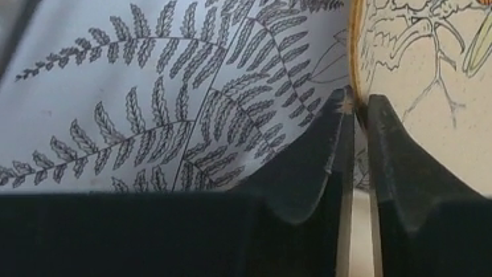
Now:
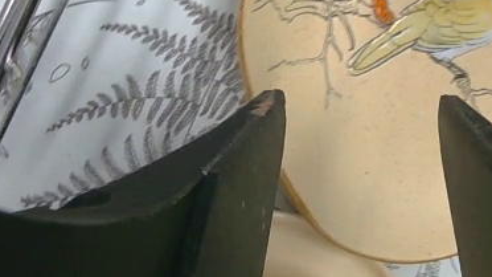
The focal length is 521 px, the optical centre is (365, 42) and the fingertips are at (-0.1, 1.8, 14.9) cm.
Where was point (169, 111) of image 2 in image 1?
[188, 57]
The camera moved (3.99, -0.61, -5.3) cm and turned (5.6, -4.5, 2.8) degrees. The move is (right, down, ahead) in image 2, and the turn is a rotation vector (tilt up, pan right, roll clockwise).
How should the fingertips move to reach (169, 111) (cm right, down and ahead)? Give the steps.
In image 1: (188, 57)
Lens distortion: small
Without the rotation = (188, 57) rotated by (-5.6, 4.5, -2.8) degrees = (233, 115)
Disparity in x = 233 - 169 = 64 px
Pixels from centre = 233 - 365 = -132 px
Depth = (focal length * move right - pixels from centre * move ahead) / disparity = (521 * 3.99 - (-132) * (-5.3)) / 64 = (2078.79 - 699.6) / 64 = 1379.19 / 64 = 21.5 cm
Right of the camera = (x - centre x) * depth / focal length = (169 - 365) * 21.5 / 521 = -8.1 cm
Down from the camera = (y - centre y) * depth / focal length = (111 - 42) * 21.5 / 521 = 2.8 cm
From the fingertips = (right, down, depth) - fingertips = (-8.1, 2.8, 21.5) - (-0.1, 1.8, 14.9) = (-8.0, 1.0, 6.6) cm
If I closed now, would that point be between the fingertips? no
